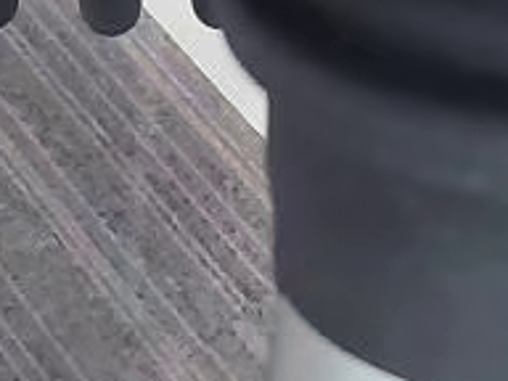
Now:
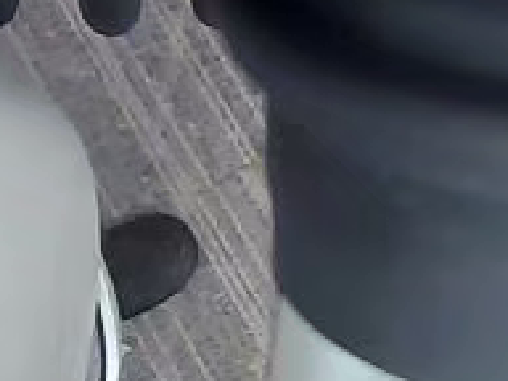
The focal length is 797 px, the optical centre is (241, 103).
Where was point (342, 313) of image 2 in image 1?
on the gripper
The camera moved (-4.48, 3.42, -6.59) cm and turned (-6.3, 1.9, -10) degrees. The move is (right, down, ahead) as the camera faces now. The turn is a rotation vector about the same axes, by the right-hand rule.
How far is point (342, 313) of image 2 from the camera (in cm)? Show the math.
Match in image 1: it moves with the camera, so can't triangulate
Estimated depth ≈ 6.1 cm
